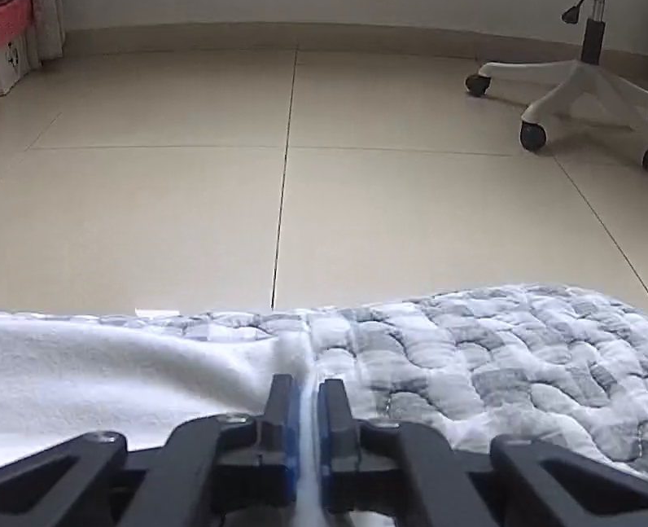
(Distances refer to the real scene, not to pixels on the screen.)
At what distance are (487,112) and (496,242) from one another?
60.8cm

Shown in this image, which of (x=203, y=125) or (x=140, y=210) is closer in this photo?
(x=140, y=210)

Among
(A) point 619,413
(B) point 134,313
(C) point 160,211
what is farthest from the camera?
(C) point 160,211

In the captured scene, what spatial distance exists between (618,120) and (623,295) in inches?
25.67

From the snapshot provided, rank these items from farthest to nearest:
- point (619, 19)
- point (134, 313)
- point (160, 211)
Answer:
point (619, 19) → point (160, 211) → point (134, 313)

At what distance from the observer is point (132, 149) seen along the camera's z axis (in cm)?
125.7

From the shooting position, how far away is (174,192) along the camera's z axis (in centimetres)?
110.7

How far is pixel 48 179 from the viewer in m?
1.14

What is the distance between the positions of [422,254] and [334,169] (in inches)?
12.63

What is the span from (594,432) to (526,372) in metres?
0.03

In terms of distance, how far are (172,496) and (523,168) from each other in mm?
1263

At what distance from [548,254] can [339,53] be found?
1113 mm

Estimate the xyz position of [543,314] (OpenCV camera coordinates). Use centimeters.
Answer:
(9.0, 2.1, 23.6)

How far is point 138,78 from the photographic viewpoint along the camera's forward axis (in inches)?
63.51

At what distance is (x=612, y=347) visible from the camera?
20.8cm

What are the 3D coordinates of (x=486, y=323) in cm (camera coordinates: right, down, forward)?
(6.2, 2.3, 22.6)

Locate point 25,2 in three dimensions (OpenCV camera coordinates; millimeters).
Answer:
(-893, -783, 1539)

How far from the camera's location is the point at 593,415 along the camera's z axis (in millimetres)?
171

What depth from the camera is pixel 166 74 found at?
1635 mm

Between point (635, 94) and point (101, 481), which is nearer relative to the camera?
point (101, 481)

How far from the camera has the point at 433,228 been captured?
1032 mm

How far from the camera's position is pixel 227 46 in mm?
1837
